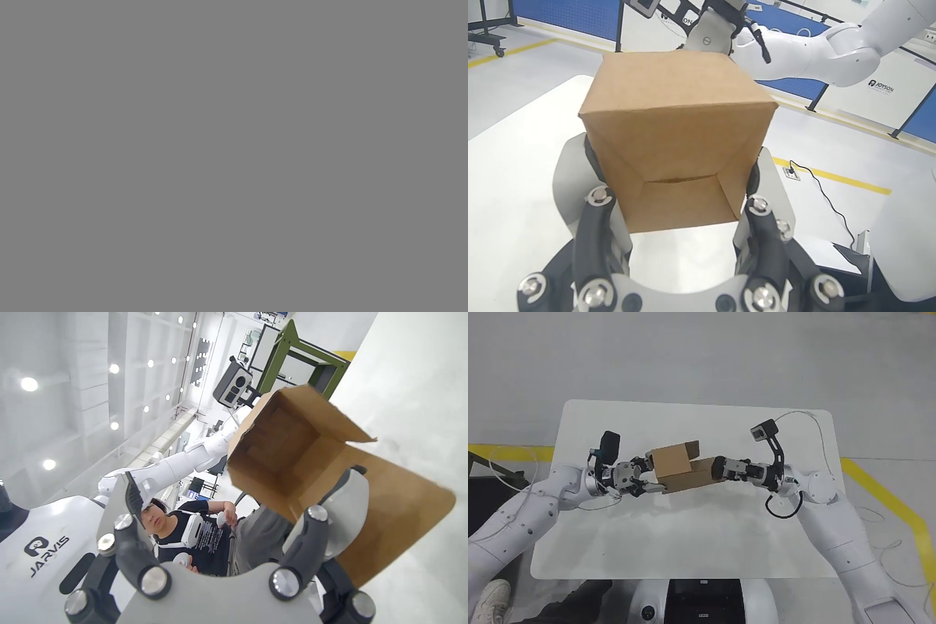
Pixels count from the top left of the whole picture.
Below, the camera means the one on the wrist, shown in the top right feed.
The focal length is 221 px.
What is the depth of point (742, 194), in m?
0.120
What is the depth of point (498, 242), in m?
0.254
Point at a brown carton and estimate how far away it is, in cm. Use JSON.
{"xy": [676, 111], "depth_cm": 8.8}
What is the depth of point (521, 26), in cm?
296.6
